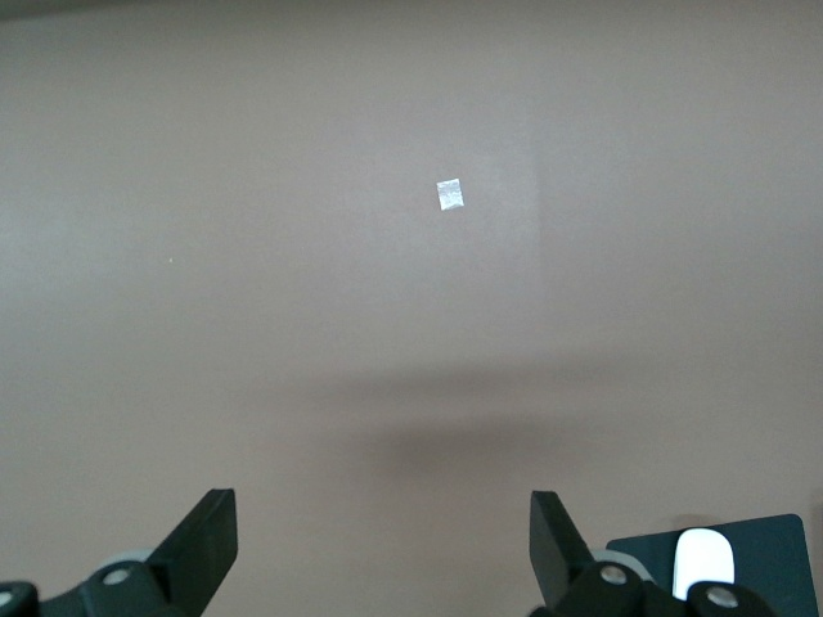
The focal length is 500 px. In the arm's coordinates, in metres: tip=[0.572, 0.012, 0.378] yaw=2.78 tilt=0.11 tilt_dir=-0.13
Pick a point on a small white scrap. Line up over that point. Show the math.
Small white scrap: pixel (450, 193)
Where the gripper would land: (444, 330)
Error right in the picture ≈ 0.010 m
Error up in the picture ≈ 0.147 m
Picture right, in the arm's axes = (cos(yaw), sin(yaw)) = (cos(2.78), sin(2.78)) = (-0.935, 0.354)
Picture up, in the arm's axes = (-sin(yaw), cos(yaw)) = (-0.354, -0.935)
Move = error right × picture right + error up × picture up = 0.010 × (-0.935, 0.354) + 0.147 × (-0.354, -0.935) = (-0.061, -0.134) m
New position = tip + move = (0.572, 0.012) + (-0.061, -0.134) = (0.511, -0.122) m
Length of the move = √((-0.061)² + (-0.134)²) = 0.147 m
Lined up to begin with (within 0.02 m)? 0.147 ≥ 0.02, so no
